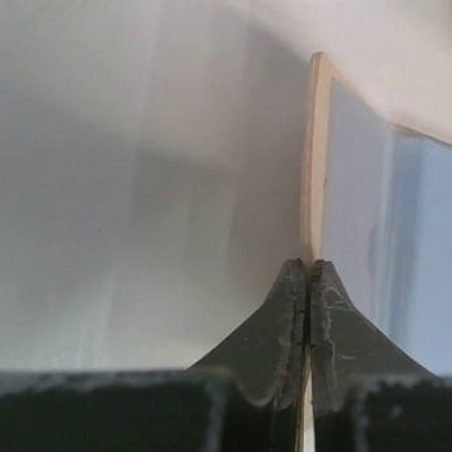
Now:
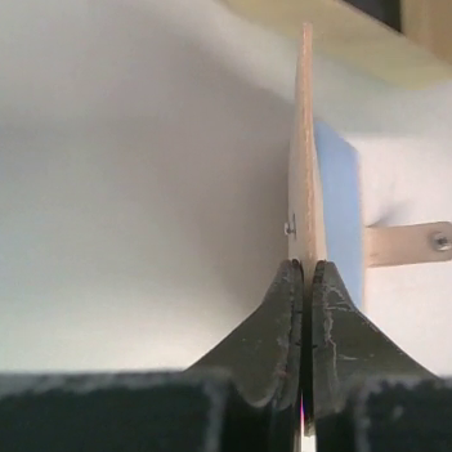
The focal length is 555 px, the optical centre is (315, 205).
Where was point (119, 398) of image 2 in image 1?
on the gripper
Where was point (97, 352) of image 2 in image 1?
hidden
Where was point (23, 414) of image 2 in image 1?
on the gripper
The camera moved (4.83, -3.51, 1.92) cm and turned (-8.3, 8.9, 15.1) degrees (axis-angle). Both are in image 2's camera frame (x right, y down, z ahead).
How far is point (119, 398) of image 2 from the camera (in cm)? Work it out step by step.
In image 1: it moves with the camera, so can't triangulate
Depth by eye ≈ 3.3 cm
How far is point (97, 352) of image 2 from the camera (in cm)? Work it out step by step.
In image 1: hidden, so can't triangulate
Depth by eye ≈ 18.1 cm
